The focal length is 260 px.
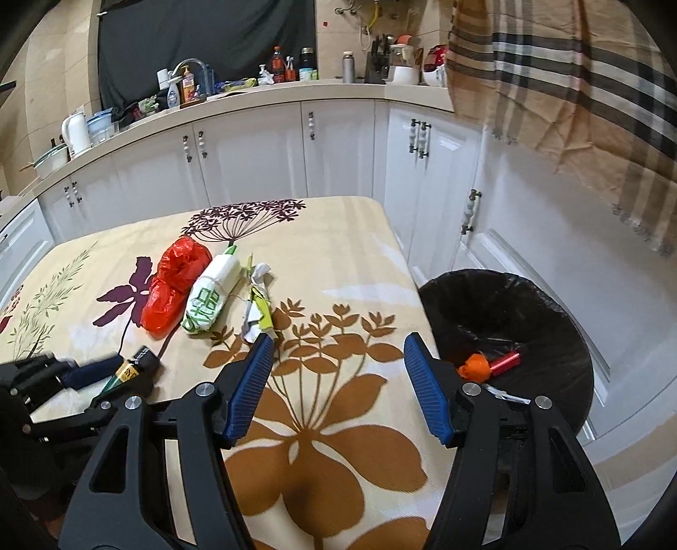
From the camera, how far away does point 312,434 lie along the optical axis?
124 millimetres

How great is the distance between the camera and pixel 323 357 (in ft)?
0.54

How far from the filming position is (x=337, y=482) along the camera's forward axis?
0.10m

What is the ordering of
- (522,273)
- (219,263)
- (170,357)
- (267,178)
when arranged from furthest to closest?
(267,178) → (522,273) → (219,263) → (170,357)

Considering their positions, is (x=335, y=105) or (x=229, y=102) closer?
(x=229, y=102)

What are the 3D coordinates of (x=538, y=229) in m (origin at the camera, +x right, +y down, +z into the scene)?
(0.358, -0.077, 0.367)

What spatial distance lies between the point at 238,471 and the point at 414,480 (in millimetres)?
94

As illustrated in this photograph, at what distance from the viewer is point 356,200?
0.34 meters

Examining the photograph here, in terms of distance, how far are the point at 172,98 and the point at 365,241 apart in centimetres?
164.7

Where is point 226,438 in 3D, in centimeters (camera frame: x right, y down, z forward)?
(-3.4, 4.9, 6.1)

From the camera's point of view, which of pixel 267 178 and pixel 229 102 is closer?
pixel 229 102

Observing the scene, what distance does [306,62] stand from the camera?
1143 mm

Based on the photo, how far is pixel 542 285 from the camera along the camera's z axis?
37.5 cm

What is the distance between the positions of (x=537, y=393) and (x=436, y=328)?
0.18 m

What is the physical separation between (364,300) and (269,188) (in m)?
0.98

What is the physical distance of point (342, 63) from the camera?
1095mm

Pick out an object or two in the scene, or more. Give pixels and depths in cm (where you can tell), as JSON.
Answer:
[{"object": "plaid cloth", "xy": [571, 85]}, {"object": "bottle", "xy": [127, 372], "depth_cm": 12.2}, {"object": "orange scrap", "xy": [478, 366], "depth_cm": 29.9}, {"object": "black liner", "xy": [507, 305], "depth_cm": 33.4}, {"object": "red tube", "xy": [505, 362], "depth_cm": 30.8}]

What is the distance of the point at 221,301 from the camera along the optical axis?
190 mm
